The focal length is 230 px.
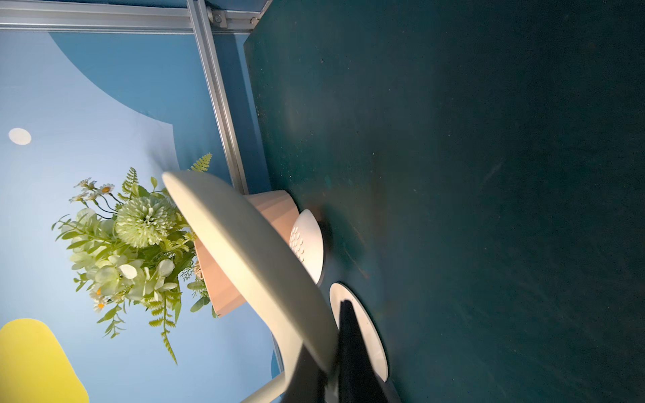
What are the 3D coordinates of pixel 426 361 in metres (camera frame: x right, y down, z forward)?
(0.103, 0.159, 0.223)

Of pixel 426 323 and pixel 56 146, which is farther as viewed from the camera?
pixel 56 146

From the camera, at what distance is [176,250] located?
0.343 meters

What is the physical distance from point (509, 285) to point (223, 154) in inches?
21.69

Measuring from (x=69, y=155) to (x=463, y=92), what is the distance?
62.4 cm

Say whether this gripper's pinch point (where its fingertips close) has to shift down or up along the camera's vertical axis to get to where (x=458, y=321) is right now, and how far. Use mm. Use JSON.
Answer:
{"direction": "down", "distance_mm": 47}

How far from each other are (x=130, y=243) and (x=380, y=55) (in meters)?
0.370

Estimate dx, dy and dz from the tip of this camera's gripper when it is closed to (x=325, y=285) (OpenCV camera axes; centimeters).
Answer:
(-0.1, 11.3, 31.5)

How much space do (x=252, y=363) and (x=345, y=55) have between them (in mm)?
850

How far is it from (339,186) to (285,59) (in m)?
0.188

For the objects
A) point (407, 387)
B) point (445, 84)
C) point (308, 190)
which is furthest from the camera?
point (308, 190)

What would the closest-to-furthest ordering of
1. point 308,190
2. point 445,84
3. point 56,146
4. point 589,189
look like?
point 589,189 < point 445,84 < point 308,190 < point 56,146

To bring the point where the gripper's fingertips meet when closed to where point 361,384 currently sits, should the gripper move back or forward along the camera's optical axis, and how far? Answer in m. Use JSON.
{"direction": "back", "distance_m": 0.036}

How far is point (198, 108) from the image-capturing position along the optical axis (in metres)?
0.509

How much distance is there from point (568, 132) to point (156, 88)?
60.8 centimetres

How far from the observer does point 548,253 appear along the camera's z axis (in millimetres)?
117

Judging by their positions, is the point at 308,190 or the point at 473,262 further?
the point at 308,190

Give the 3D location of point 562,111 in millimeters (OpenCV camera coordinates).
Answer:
(106, -32, 100)

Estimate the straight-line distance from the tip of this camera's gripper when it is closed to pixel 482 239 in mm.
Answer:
112

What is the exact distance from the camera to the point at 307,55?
0.267 m

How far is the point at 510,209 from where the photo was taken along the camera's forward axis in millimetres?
127

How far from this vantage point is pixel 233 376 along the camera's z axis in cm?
69.3

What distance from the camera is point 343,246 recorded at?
312mm

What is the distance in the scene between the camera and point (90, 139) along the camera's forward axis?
16.96 inches

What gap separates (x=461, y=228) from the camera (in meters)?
0.156

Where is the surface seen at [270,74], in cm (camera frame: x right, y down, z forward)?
(-8.6, -17.6, 37.5)

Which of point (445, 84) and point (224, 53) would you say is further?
point (224, 53)
